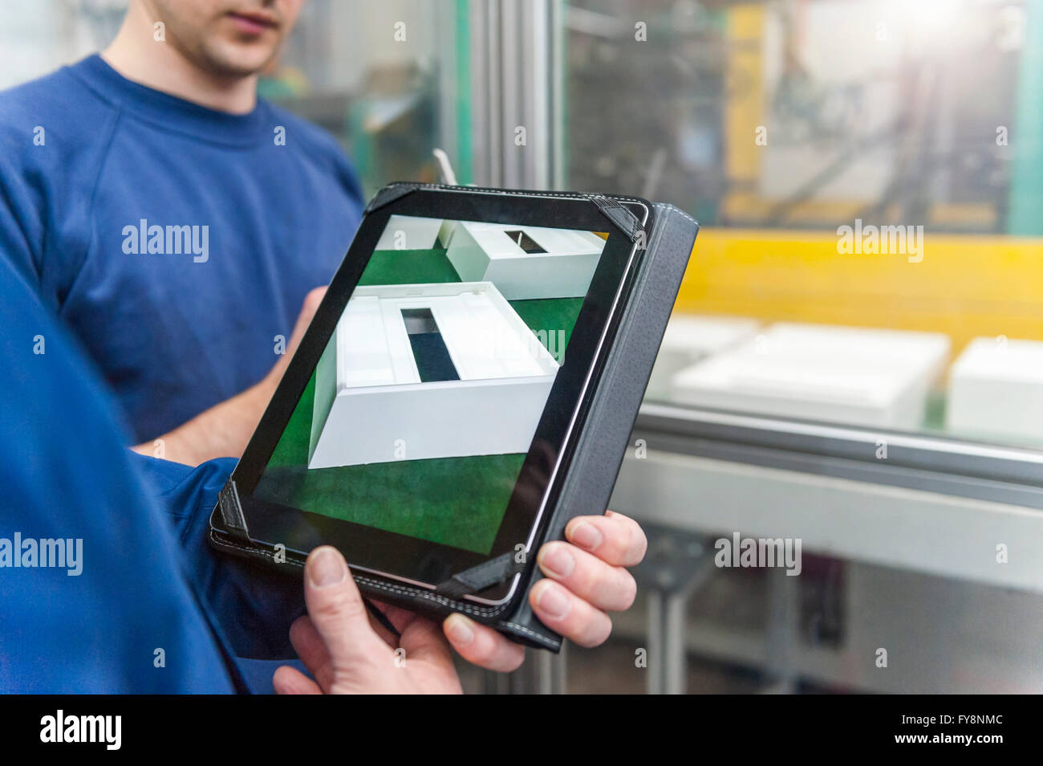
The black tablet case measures 20.3 centimetres across.
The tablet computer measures 17.6 centimetres across.
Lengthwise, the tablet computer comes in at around 26.9 centimetres.
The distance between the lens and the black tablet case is 63.2 centimetres.
